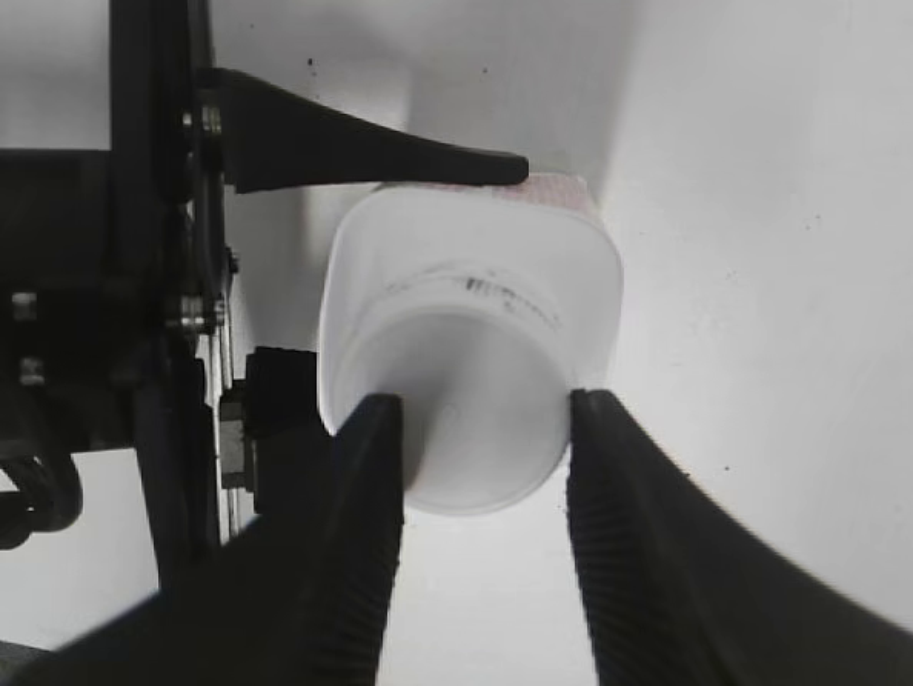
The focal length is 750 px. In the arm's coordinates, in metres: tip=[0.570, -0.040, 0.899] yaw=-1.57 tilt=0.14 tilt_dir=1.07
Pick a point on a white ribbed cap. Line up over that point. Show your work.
White ribbed cap: at (480, 440)
Spot straight below the gripper: (488, 447)
Gap right in the image ≈ -0.001 m
Gap up in the image ≈ 0.002 m
Image right, in the arm's axes = (cos(yaw), sin(yaw)) = (cos(-1.57), sin(-1.57)) = (0.001, -1.000)
Image up, in the arm's axes = (-sin(yaw), cos(yaw)) = (1.000, 0.001)
Move = gap right × image right + gap up × image up = -0.001 × (0.001, -1.000) + 0.002 × (1.000, 0.001) = (0.002, 0.001) m
Target = tip + move = (0.570, -0.040) + (0.002, 0.001) = (0.572, -0.039) m
Distance to move = √(0.002² + 0.001²) = 0.002 m
Lined up to begin with (within 0.02 m)? 0.002 < 0.02, so yes
